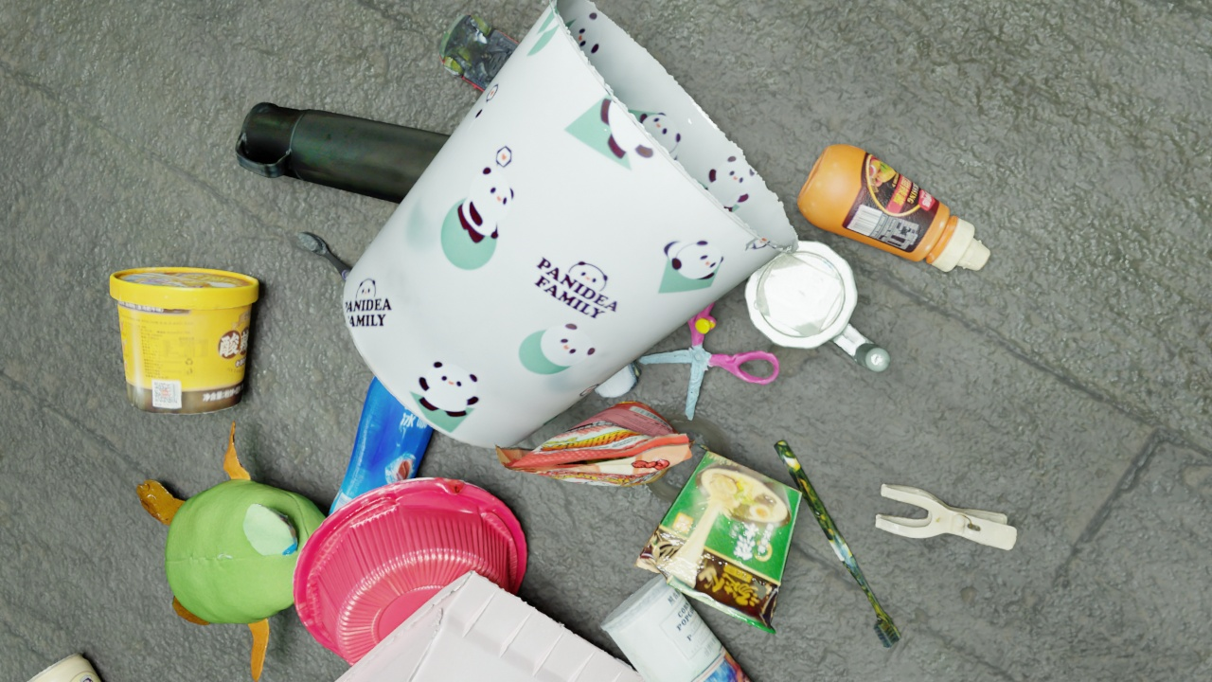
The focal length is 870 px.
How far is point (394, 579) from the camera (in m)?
0.671
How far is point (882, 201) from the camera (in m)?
0.637
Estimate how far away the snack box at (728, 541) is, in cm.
68.3
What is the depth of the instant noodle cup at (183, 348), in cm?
77.4
